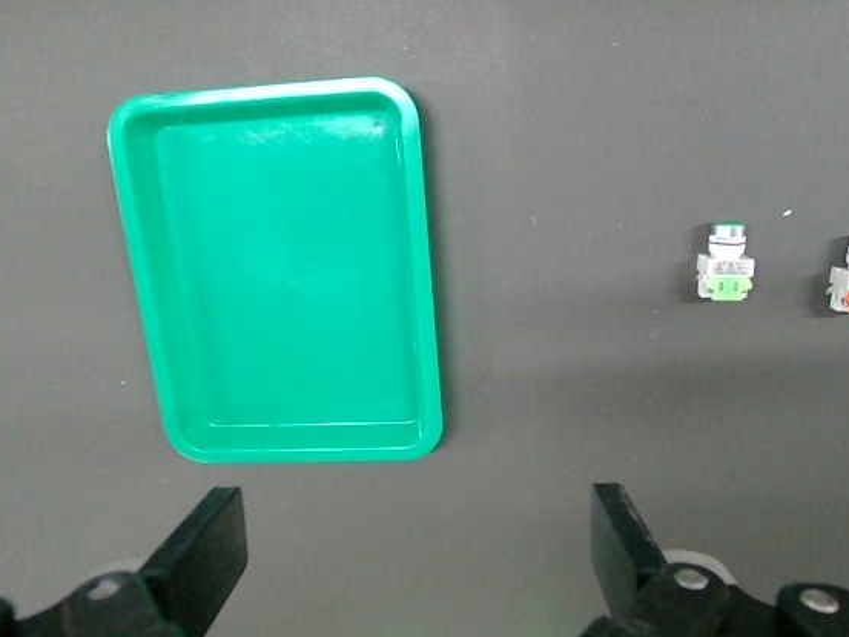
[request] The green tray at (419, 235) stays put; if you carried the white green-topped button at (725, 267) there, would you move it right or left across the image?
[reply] left
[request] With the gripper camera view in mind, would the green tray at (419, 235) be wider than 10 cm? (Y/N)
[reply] Y
